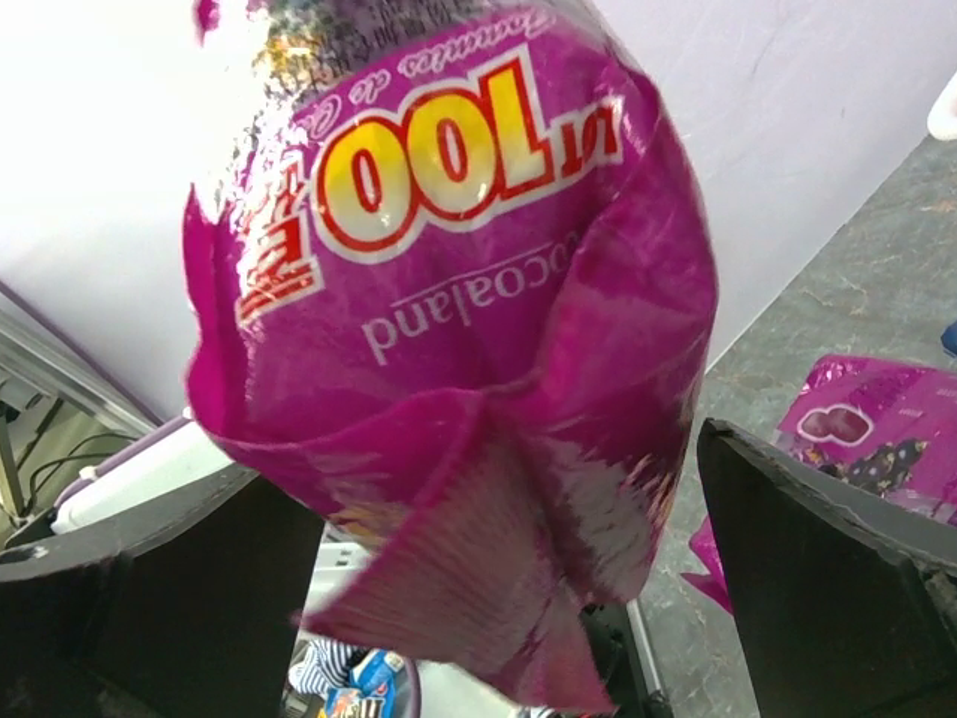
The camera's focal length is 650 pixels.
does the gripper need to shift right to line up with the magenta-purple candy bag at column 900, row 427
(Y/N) Y
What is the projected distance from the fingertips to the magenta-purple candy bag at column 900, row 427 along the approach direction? 9.5 centimeters
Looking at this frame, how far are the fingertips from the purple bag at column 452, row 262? 8.0 centimeters
